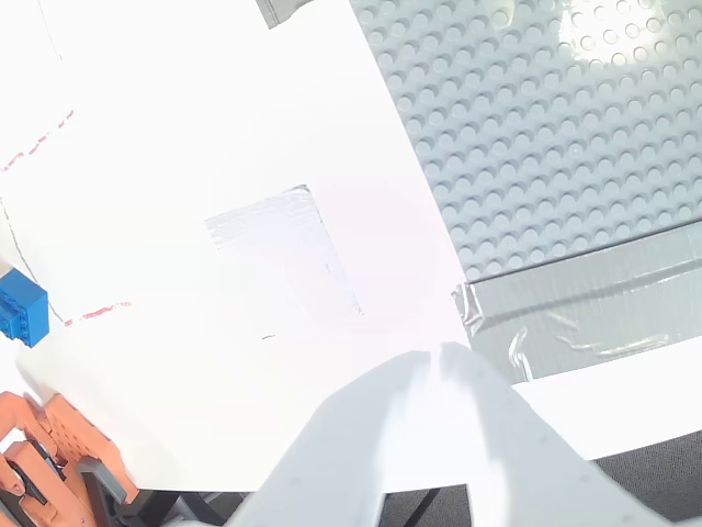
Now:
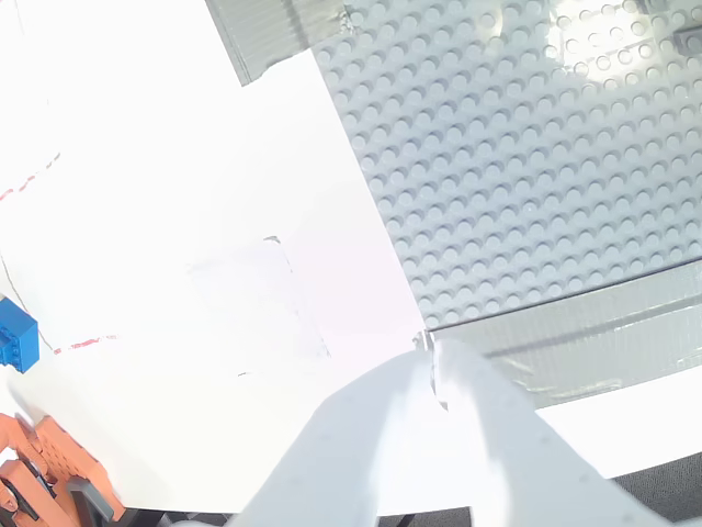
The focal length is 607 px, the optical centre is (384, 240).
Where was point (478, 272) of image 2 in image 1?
[522, 219]
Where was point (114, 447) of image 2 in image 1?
[128, 424]
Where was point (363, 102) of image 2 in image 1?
[399, 40]
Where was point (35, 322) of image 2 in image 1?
[45, 292]
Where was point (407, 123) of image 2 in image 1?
[446, 61]
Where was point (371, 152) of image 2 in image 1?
[408, 91]
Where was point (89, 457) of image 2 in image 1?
[101, 436]
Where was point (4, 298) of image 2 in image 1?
[13, 268]
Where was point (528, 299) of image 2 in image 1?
[574, 247]
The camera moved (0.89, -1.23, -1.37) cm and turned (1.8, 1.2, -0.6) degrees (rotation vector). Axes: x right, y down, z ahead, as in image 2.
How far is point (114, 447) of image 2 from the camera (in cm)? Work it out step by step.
Same point in image 1: (128, 424)
Lens distortion: too large to triangulate
Depth by eye ≈ 32.3 cm
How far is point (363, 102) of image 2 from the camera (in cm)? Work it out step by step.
Same point in image 1: (399, 40)
Lens distortion: too large to triangulate
Depth by eye ≈ 20.5 cm
